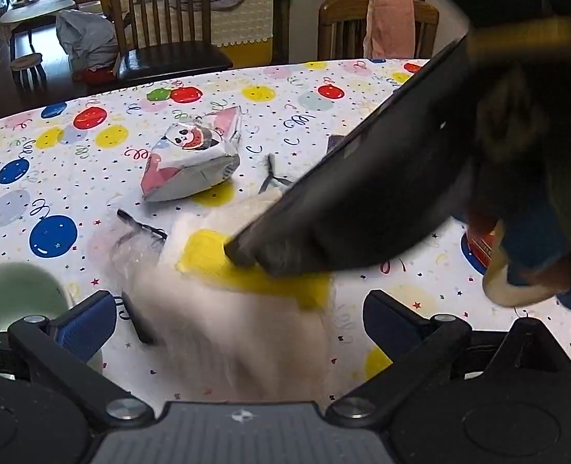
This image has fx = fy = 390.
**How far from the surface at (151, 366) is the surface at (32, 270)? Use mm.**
~87 millimetres

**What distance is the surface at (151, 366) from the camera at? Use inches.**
The depth is 8.1 inches.

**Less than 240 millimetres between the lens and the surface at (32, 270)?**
yes

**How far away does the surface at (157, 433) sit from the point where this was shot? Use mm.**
Roughly 52 millimetres from the viewpoint.

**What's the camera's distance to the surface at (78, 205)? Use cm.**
Roughly 29.7 centimetres.

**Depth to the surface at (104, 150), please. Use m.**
That's 0.354 metres.

